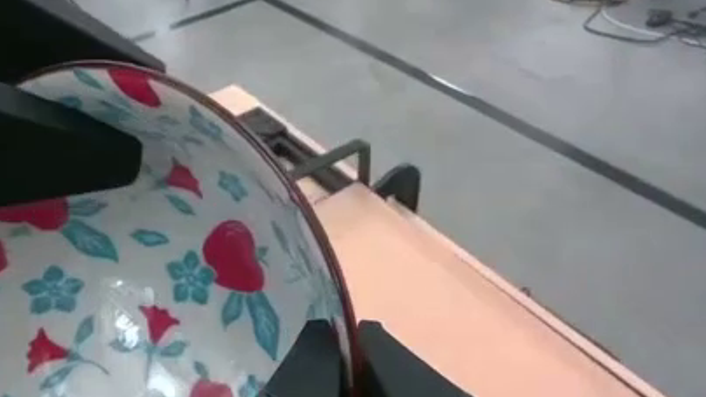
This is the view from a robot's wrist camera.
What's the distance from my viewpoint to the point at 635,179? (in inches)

78 inches

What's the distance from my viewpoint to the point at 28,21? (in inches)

6 inches

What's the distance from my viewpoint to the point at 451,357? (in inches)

11 inches

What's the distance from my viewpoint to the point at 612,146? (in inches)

83 inches

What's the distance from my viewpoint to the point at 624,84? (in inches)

96 inches

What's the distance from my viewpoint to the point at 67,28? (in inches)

6 inches

